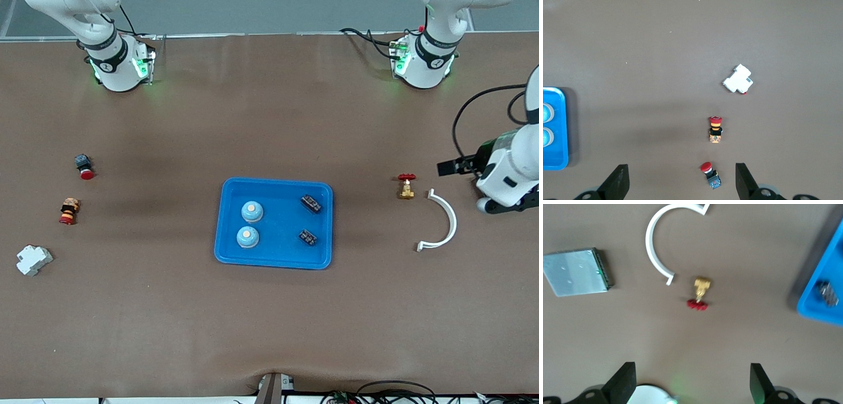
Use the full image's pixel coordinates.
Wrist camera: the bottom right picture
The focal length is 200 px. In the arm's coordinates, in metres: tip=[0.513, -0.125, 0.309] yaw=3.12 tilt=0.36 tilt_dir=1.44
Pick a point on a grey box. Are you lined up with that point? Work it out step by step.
Grey box: at (577, 270)
Where the gripper would land: (705, 267)
Gap right in the picture ≈ -0.283 m
Gap up in the picture ≈ 0.005 m
Picture right, in the arm's axes = (cos(yaw), sin(yaw)) = (cos(3.12), sin(3.12)) = (-1.000, 0.022)
Picture up, in the arm's axes = (-sin(yaw), cos(yaw)) = (-0.022, -1.000)
Move = gap right * picture right + gap up * picture up = -0.283 * (-1.000, 0.022) + 0.005 * (-0.022, -1.000) = (0.283, -0.011) m
Target = tip + move = (0.513, -0.125) + (0.283, -0.011) = (0.796, -0.136) m
Distance to move = sqrt(0.283^2 + (-0.011)^2) = 0.283 m
Lined up (within 0.02 m)? 0.283 >= 0.02, so no
